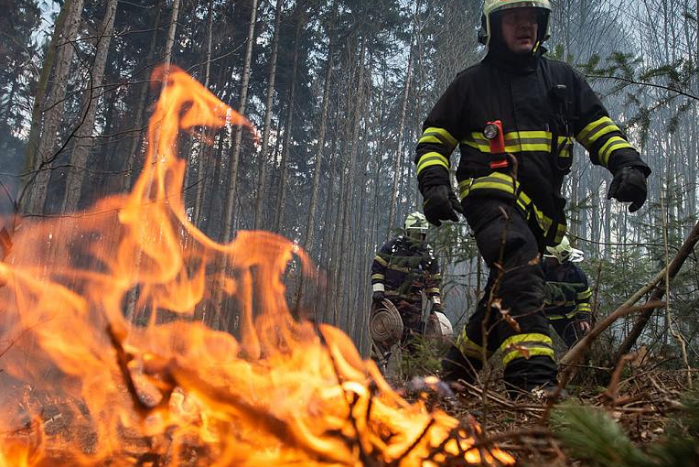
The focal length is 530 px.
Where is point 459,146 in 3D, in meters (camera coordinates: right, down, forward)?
(0.88, -0.70, 4.28)

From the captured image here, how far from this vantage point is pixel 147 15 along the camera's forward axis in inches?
850

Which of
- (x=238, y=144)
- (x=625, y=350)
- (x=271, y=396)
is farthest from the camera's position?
(x=238, y=144)

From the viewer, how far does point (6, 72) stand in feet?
83.7

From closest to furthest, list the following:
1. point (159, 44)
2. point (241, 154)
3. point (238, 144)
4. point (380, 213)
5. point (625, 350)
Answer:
point (625, 350), point (238, 144), point (159, 44), point (241, 154), point (380, 213)

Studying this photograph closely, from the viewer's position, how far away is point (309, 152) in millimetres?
30759

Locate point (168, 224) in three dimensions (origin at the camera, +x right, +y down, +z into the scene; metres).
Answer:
(-1.08, -0.05, 3.08)

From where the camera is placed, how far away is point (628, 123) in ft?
16.2

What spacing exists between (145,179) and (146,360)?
1.83 metres

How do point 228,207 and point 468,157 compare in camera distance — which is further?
point 228,207

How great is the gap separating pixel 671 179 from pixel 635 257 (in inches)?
112

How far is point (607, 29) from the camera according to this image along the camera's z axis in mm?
17848

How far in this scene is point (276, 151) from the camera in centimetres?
2684

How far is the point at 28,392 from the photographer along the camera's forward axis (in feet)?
23.2

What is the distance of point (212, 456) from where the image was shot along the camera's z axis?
1839 mm

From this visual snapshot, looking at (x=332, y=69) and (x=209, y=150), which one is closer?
(x=209, y=150)

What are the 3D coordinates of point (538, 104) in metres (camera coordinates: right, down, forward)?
(1.42, -0.97, 4.05)

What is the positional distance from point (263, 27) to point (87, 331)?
72.5 ft

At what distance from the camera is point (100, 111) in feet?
67.9

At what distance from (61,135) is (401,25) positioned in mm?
20709

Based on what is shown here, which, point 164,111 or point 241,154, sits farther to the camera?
point 241,154

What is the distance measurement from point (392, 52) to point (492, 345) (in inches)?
1159

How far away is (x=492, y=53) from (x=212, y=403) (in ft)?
12.4
